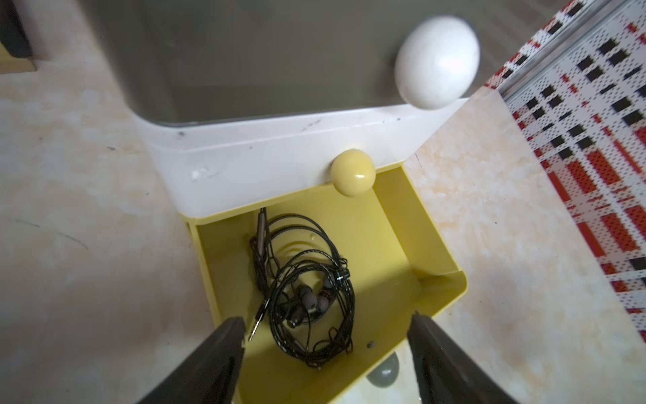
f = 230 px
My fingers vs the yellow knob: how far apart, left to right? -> 16 mm right.
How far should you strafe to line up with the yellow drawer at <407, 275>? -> 89 mm right.
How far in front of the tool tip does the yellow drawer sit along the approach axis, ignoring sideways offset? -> About 124 mm.
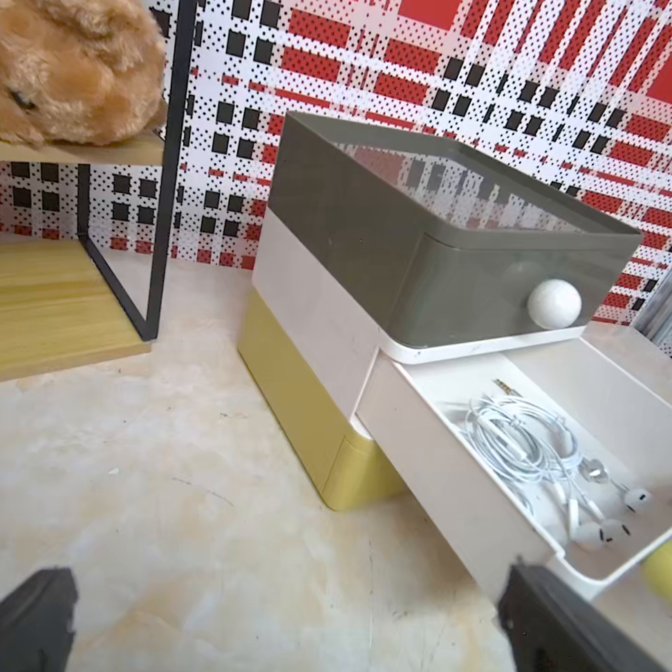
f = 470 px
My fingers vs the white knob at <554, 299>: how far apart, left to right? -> 160 mm right.
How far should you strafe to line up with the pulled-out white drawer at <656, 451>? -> 263 mm right.
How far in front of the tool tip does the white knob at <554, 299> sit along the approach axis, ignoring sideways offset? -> About 194 mm.
